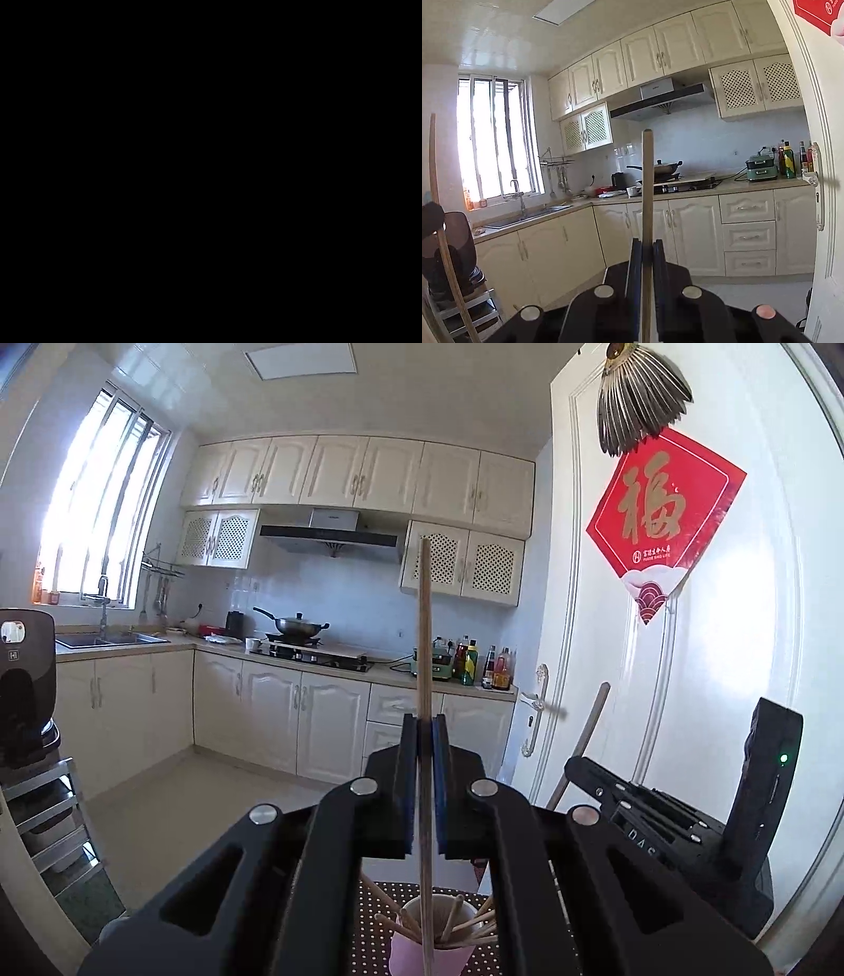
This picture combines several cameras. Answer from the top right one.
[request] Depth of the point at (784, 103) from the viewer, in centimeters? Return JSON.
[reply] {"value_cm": 145.5}
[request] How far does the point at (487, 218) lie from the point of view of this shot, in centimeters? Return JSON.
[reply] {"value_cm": 181.7}
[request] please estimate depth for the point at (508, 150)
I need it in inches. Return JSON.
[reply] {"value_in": 86.3}
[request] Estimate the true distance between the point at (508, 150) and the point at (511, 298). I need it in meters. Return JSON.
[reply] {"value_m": 1.451}
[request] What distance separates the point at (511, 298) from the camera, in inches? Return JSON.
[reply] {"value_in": 52.1}
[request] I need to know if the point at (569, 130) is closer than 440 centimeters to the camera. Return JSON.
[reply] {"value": true}
